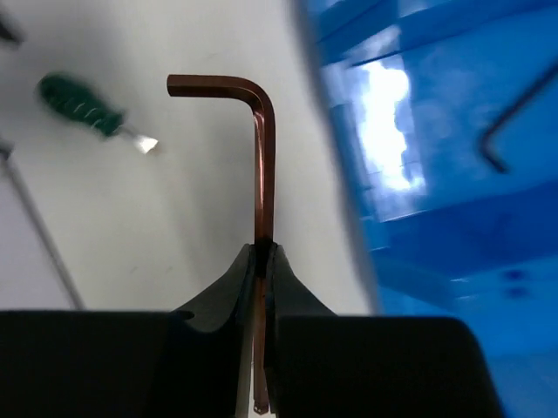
**Compute the depth of the spot at (37, 87) in camera coordinates.
[A] 56.7 cm
[B] 28.5 cm**
[B] 28.5 cm

**distance from camera to the spot at (71, 88)?
[A] 25.5 cm
[B] 7.3 cm
[C] 13.6 cm
[D] 47.5 cm**
[A] 25.5 cm

**Between the spot at (248, 218) and the spot at (423, 53), which is nearer the lens?
[A] the spot at (248, 218)
[B] the spot at (423, 53)**
[B] the spot at (423, 53)

